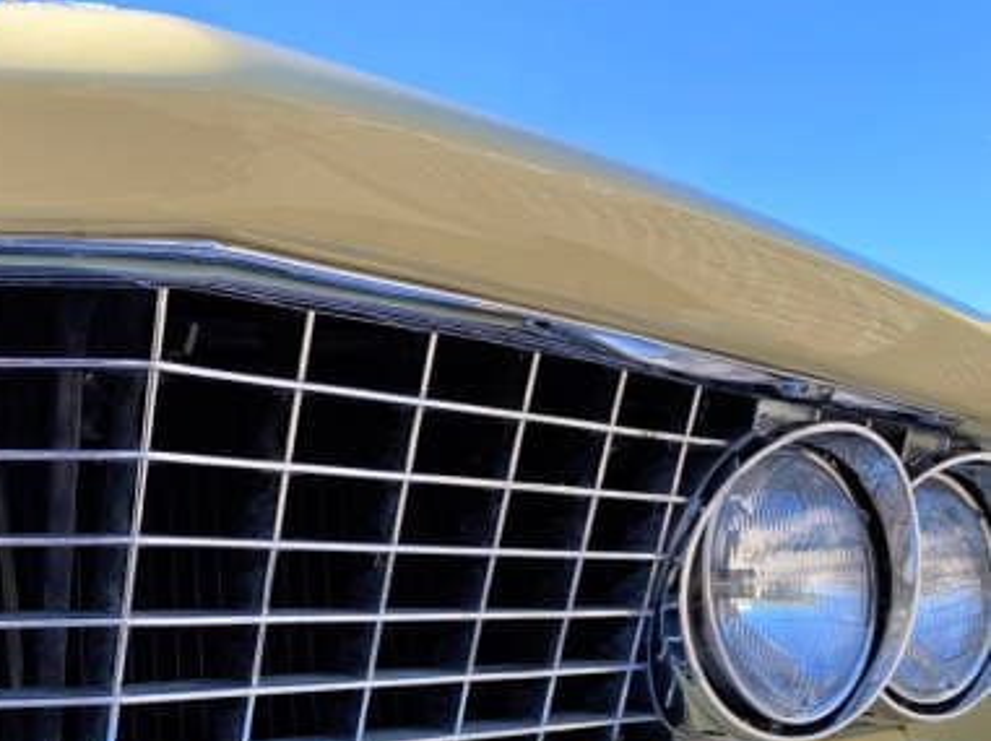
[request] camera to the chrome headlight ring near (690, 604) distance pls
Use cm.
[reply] 110.8 cm
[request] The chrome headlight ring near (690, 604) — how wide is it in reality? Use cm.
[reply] 16.5 cm
